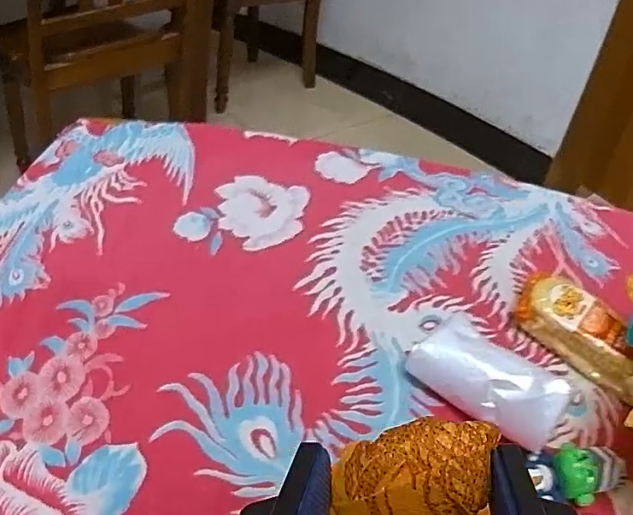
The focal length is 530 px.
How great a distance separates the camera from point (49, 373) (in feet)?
0.71

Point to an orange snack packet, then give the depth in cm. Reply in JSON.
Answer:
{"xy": [580, 328], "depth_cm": 24.3}

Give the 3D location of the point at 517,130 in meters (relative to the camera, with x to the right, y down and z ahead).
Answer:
(0.593, -0.399, 1.492)

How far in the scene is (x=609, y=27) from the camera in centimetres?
113.4

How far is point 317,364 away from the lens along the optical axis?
238mm

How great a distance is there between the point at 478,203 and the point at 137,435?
27.3cm

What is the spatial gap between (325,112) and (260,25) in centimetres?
64.1

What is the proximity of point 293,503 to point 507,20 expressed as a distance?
1.58m

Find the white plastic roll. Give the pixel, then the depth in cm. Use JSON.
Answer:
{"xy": [490, 379], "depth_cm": 20.6}

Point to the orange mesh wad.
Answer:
(418, 486)

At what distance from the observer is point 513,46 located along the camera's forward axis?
4.551 feet

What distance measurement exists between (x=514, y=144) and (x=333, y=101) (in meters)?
0.65

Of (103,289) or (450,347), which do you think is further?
(103,289)

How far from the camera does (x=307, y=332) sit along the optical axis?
0.25m

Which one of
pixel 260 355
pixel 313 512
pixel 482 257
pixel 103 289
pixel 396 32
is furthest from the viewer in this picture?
pixel 396 32

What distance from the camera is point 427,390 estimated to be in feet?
0.76

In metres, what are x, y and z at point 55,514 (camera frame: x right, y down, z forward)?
(-0.105, 0.092, 0.167)

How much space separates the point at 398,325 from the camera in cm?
26.1

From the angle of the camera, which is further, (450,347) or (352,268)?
(352,268)

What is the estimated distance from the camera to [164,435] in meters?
0.20

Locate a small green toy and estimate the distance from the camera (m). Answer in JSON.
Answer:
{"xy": [576, 473], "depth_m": 0.181}
